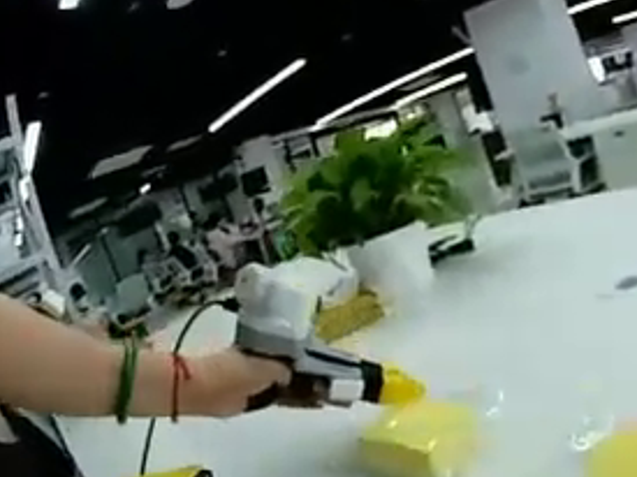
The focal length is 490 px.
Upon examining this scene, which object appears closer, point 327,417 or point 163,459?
point 327,417

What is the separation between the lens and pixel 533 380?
0.431m

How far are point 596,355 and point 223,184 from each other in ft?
18.132

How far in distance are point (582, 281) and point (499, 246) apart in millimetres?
359

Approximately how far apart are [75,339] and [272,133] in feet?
18.145

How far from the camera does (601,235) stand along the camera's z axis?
0.755 metres

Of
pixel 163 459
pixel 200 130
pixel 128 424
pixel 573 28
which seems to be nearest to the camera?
pixel 163 459

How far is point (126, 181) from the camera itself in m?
5.652

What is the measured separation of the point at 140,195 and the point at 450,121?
3725 millimetres

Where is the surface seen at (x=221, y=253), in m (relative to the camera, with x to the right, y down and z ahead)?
(-1.144, 0.163, 5.639)

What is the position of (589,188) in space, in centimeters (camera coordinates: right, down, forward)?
(189.5, -37.8, 307.1)

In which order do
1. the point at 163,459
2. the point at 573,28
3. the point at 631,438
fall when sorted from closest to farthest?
1. the point at 631,438
2. the point at 163,459
3. the point at 573,28

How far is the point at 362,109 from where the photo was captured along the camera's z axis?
5515 mm

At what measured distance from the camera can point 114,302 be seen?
5402 mm

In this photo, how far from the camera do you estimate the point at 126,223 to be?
5.549 metres

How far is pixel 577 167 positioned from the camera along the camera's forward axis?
10.051 ft

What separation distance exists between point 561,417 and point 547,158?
3.387m

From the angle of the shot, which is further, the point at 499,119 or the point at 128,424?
the point at 499,119

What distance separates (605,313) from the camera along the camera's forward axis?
486 mm

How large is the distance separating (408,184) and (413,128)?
0.377ft

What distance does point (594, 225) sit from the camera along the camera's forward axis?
831 mm

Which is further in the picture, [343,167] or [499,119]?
[499,119]

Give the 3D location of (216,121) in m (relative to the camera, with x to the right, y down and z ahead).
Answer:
(-1.274, -1.375, 5.706)
